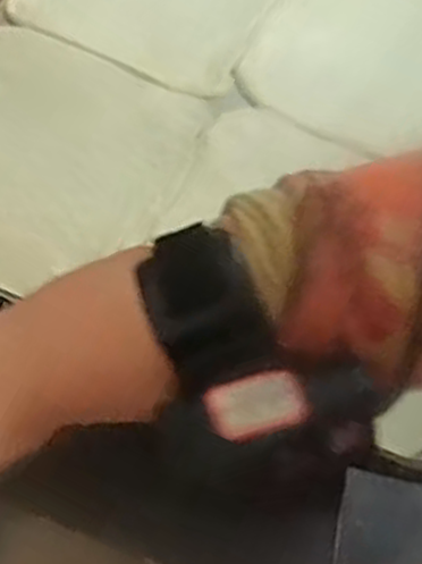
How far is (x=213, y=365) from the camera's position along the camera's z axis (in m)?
0.296

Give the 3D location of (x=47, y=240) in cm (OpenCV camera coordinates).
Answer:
(-9.4, -2.4, 49.2)

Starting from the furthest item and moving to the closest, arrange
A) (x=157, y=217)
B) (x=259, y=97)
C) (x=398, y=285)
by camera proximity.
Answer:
(x=259, y=97) > (x=157, y=217) > (x=398, y=285)

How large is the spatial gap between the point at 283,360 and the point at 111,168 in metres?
0.275

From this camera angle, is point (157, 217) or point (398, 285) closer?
point (398, 285)

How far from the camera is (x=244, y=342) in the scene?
11.55 inches

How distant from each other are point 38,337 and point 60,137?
0.277 m

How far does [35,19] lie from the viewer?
1.951 ft

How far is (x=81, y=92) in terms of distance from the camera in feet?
1.854

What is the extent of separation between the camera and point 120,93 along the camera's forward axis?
567 mm

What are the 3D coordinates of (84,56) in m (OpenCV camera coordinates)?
(-0.087, -0.156, 0.580)

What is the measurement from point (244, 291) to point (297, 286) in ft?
0.058

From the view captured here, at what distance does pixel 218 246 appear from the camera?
30.2 centimetres

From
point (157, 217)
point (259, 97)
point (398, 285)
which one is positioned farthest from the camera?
point (259, 97)

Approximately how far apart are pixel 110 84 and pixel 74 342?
0.314 m

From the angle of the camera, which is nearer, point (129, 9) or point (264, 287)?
point (264, 287)

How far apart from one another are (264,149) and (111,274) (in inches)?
10.27

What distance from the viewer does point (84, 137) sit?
1.794 ft

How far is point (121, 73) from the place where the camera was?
1.882 feet

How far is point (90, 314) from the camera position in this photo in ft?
0.976

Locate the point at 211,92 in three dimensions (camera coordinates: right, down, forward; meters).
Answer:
(0.000, -0.127, 0.570)

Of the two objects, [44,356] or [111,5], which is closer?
[44,356]

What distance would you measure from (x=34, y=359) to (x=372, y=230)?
0.397 ft
